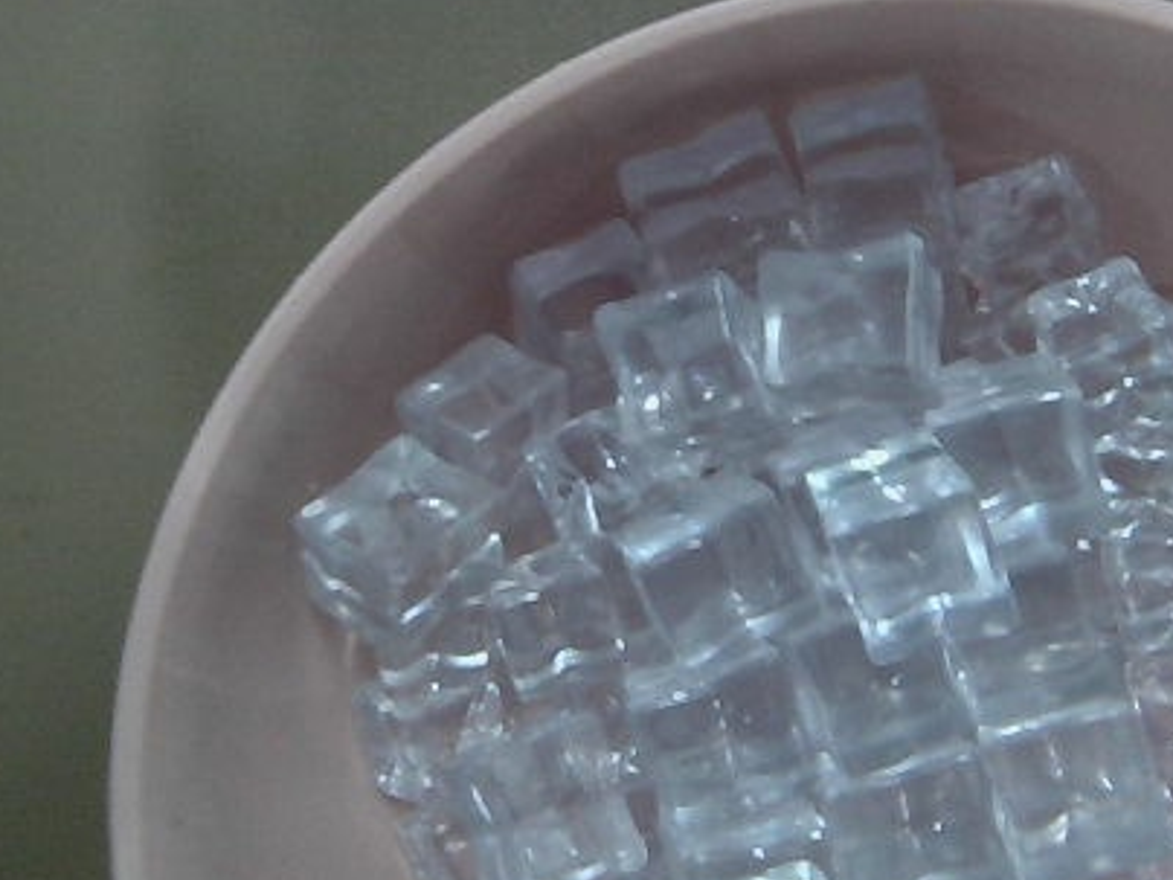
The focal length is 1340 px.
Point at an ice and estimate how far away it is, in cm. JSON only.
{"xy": [489, 399], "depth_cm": 21.7}
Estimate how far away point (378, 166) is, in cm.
26.0
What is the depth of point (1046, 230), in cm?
21.1
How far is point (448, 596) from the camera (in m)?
0.212
